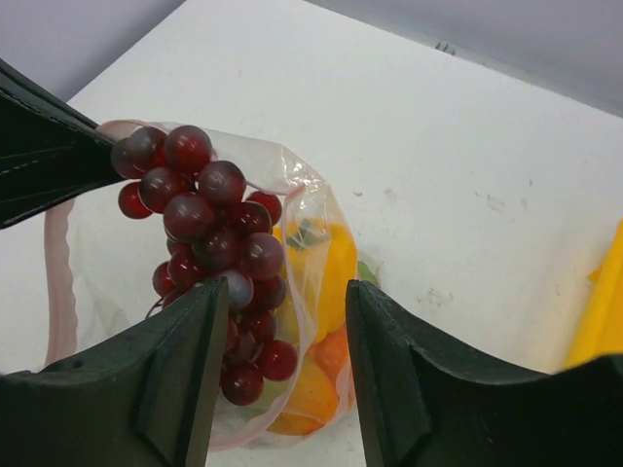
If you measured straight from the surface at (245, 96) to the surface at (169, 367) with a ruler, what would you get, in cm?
56.7cm
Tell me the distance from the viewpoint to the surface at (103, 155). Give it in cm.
19.5cm
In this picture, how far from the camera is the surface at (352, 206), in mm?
508mm
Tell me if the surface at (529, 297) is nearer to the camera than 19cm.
nope
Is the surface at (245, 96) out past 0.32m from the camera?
yep
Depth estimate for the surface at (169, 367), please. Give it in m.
0.080m
